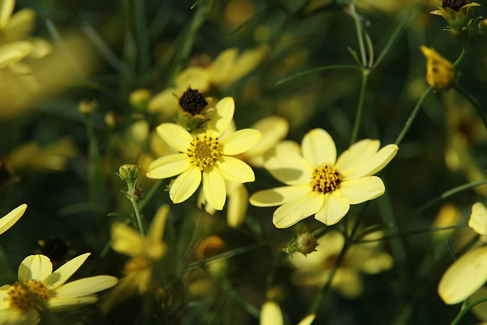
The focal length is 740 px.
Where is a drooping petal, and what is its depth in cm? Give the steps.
Position in the image: (86, 286)
Endpoints: (56, 293), (117, 279)
Size in the image = √((117 - 56)² + (293 - 279)²) = 63 px
Physical size ≈ 1.8 cm
Depth = focal length · physical size / size in the image = 740 · 1.8 / 63 = 21.1 cm
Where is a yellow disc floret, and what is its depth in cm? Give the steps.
Position in the image: (27, 294)
Endpoints: (8, 299), (47, 290)
Size in the image = √((47 - 8)² + (299 - 290)²) = 40 px
Physical size ≈ 1.1 cm
Depth = focal length · physical size / size in the image = 740 · 1.1 / 40 = 20.4 cm
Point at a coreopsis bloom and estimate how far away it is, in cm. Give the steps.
Position in the image: (323, 178)
Endpoints: (251, 201), (394, 155)
Size in the image = √((394 - 251)² + (201 - 155)²) = 150 px
Physical size ≈ 4.6 cm
Depth = focal length · physical size / size in the image = 740 · 4.6 / 150 = 22.7 cm
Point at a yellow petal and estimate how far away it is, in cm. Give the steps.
Position in the image: (278, 195)
Endpoints: (249, 201), (312, 188)
Size in the image = √((312 - 249)² + (201 - 188)²) = 64 px
Physical size ≈ 1.9 cm
Depth = focal length · physical size / size in the image = 740 · 1.9 / 64 = 22.0 cm
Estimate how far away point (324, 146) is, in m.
0.24
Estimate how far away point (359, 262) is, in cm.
27.8
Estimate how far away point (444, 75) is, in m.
0.21
